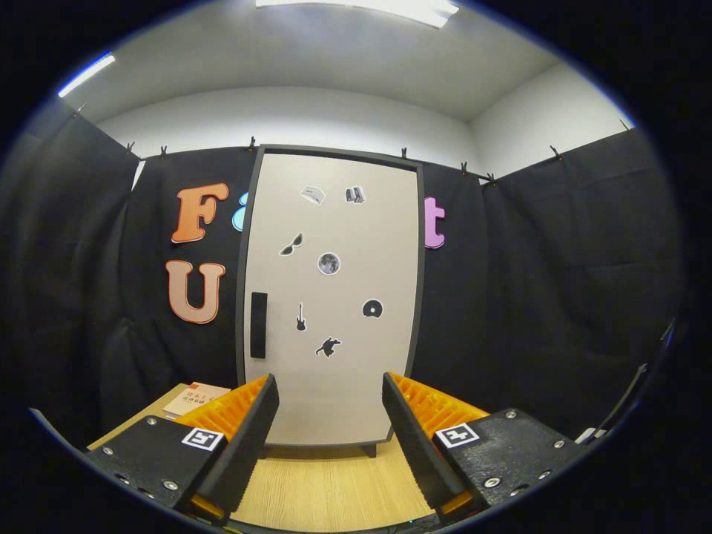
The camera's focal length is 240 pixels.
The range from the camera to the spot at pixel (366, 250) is 47 cm.
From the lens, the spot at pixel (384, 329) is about 47 cm away.
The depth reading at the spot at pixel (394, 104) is 115 cm.
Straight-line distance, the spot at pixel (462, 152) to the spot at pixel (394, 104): 52 cm.
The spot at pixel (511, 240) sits 91 cm from the camera.
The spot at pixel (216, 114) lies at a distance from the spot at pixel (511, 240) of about 166 cm.
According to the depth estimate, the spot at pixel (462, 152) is 121 cm from the camera.
